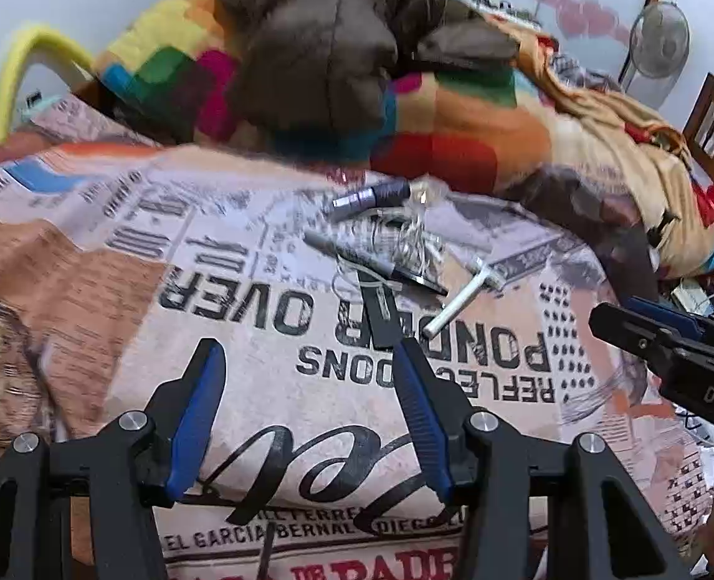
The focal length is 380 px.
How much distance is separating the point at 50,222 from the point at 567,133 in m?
0.673

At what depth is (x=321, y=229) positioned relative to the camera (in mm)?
344

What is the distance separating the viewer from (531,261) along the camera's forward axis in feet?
1.241

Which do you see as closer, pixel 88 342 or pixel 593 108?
pixel 88 342

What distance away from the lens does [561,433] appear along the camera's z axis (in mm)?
256

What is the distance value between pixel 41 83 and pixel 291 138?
106.1 centimetres

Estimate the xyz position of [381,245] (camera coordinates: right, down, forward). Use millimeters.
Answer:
(23, -41, 347)

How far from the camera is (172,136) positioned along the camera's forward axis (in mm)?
532

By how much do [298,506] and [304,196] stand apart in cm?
28.2

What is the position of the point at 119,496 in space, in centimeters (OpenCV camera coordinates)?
(-4.1, 3.9, 5.2)

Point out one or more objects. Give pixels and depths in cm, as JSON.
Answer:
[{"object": "newspaper-print bedspread", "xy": [247, 347], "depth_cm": 25.6}]

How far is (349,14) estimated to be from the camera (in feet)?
1.126

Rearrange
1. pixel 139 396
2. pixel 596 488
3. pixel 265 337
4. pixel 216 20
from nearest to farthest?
pixel 596 488 < pixel 139 396 < pixel 265 337 < pixel 216 20

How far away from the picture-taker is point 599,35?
1.488 m

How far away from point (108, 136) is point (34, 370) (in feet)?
1.464

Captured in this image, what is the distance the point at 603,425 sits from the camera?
0.265 meters

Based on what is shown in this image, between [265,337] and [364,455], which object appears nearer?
[364,455]

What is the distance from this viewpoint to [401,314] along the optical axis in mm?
301
